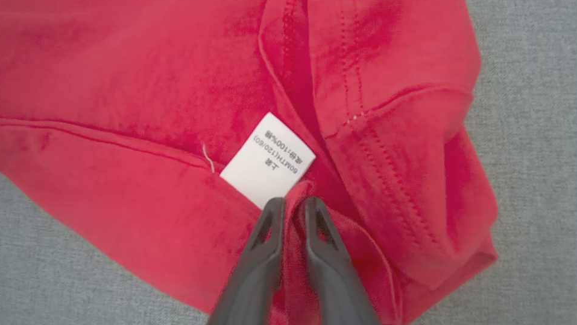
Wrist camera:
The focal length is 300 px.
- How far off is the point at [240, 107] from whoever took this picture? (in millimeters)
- 129 mm.
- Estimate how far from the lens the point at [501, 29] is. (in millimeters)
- 127 mm.
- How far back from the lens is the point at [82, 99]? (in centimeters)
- 14.6 cm.
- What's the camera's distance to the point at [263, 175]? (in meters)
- 0.113 m.
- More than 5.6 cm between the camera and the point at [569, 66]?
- Yep.
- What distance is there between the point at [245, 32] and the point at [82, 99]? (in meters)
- 0.085 m.
